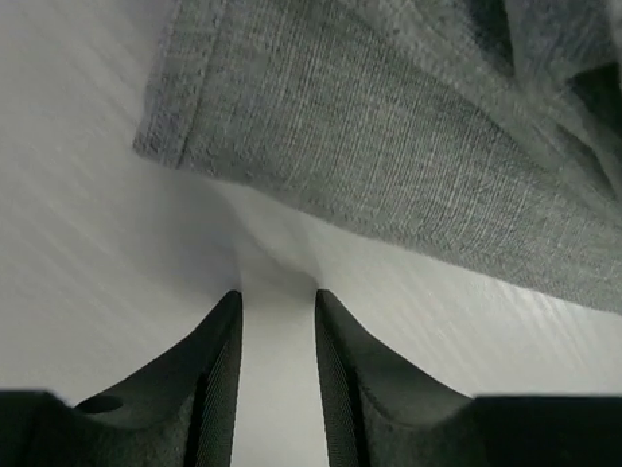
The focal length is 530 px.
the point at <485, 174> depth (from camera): 134 mm.
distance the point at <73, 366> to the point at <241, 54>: 109 mm.
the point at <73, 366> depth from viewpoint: 159 mm.
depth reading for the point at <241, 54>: 111 mm.
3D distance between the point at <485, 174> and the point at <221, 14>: 74 mm.
